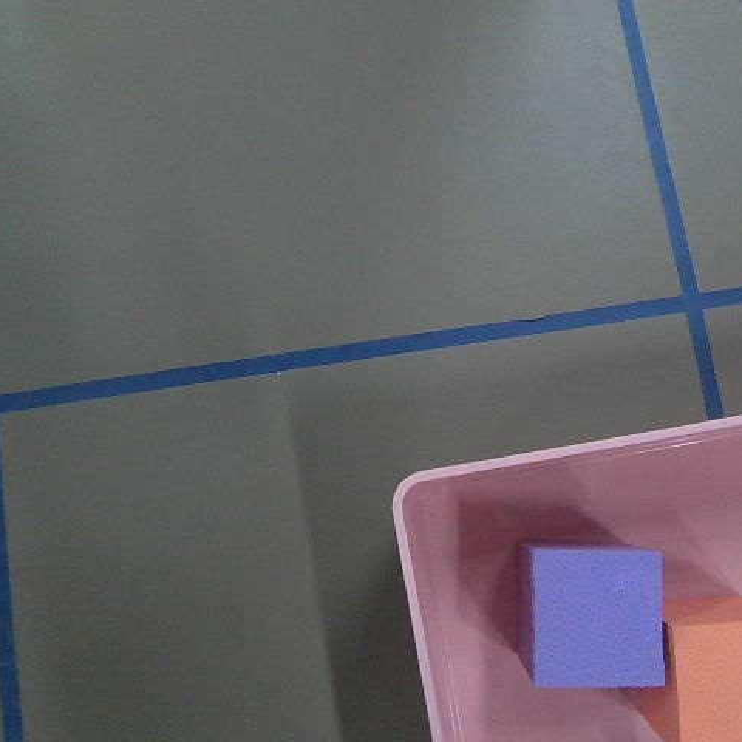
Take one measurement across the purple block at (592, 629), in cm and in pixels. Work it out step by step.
True span ≈ 6.4 cm
Opposite edges: (592, 546), (592, 687)
Span in the image = 687 - 546 = 141 px
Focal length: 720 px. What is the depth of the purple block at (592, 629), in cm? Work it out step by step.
Depth = focal length * true span / span in the image = 720 * 6.4 / 141 = 32.7 cm
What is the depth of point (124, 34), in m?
0.427
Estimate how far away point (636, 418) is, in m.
0.417
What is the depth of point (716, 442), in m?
0.414
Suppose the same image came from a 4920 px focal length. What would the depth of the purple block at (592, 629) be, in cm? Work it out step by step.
Depth = focal length * true span / span in the image = 4920 * 6.4 / 141 = 223.3 cm
